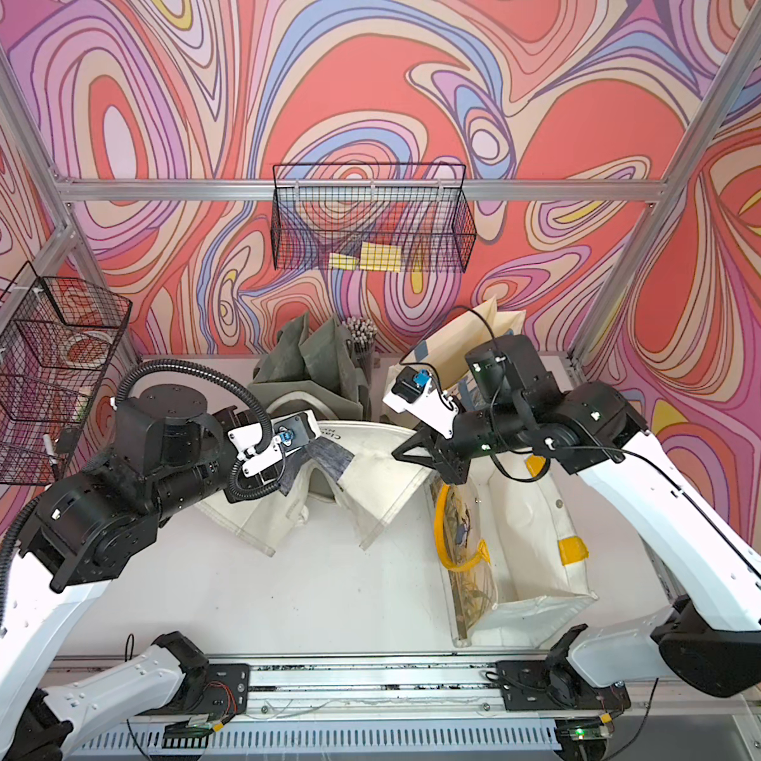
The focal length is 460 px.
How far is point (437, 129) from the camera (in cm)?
86.2
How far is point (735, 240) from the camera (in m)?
0.775
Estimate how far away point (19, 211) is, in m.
0.831
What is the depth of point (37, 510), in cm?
37.7
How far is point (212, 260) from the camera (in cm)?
105.7
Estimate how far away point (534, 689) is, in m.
0.744
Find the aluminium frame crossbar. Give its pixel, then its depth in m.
(280, 192), 0.896 m
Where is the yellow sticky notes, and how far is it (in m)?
(376, 256), 0.937 m
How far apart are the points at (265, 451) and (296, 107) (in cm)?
68.7
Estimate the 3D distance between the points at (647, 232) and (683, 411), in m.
0.380
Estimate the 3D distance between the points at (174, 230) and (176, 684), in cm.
84.8
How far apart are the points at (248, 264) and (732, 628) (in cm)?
100.2
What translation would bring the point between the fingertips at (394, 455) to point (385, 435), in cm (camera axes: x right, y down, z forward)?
-1.3, -2.8, -1.5
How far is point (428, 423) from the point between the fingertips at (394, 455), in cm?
10.6
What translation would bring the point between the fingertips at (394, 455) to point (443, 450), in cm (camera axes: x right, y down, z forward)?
4.6, -1.7, -9.6
